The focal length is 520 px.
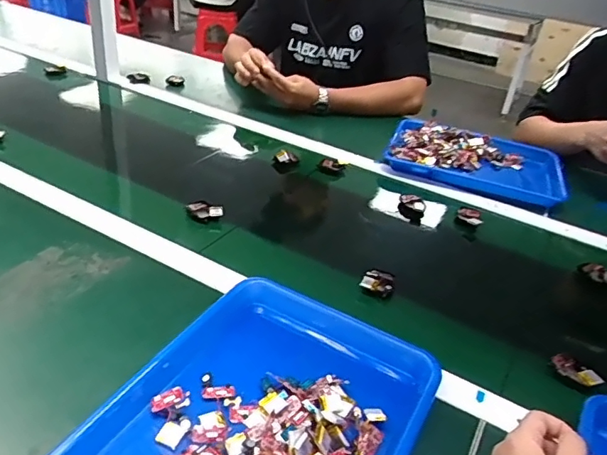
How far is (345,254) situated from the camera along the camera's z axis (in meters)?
1.361

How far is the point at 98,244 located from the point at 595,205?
750mm

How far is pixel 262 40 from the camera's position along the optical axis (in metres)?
1.215

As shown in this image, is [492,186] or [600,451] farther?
[492,186]

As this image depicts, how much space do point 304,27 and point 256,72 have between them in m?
0.217

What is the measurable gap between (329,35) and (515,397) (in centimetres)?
80.5

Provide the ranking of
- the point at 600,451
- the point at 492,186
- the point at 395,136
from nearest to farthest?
1. the point at 600,451
2. the point at 492,186
3. the point at 395,136

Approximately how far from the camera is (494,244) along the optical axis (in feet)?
2.456

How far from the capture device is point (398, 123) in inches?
37.96

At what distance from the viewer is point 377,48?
1.038 m

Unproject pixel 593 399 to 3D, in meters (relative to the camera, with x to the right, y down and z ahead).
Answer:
(0.276, 0.164, 0.494)

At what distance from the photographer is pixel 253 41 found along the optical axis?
1.213m

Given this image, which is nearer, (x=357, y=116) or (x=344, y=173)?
(x=344, y=173)

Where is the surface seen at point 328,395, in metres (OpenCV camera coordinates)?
(0.023, 0.157, 0.486)

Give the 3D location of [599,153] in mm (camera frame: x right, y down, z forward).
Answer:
(432, -107, 757)

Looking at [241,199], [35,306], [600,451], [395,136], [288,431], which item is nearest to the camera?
[288,431]

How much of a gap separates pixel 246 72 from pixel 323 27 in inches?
8.33

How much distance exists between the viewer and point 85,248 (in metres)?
0.654

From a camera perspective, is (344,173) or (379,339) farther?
(344,173)

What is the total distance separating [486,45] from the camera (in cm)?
141.6

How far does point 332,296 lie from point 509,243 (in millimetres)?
276

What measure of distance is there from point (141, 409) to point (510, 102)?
1301mm

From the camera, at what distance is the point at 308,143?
927 millimetres
